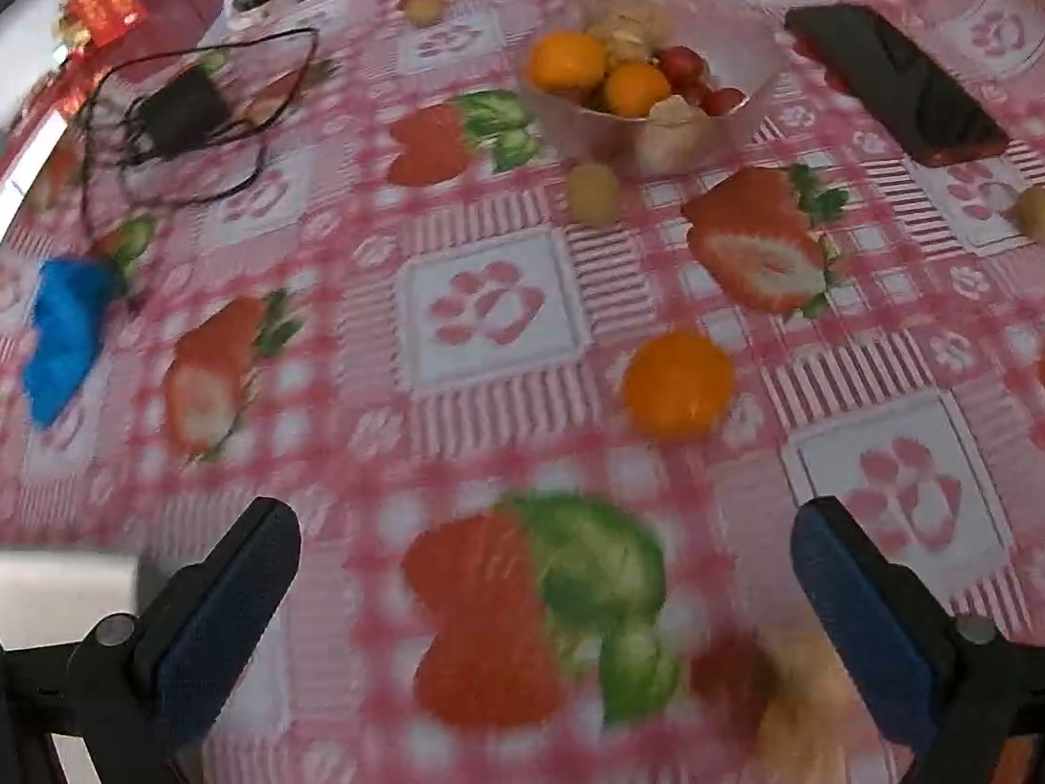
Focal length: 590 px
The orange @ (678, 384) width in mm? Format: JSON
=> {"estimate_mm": 35}
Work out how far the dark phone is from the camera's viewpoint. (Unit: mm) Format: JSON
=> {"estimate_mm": 248}
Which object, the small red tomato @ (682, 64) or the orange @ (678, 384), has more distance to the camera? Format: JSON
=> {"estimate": "small red tomato"}
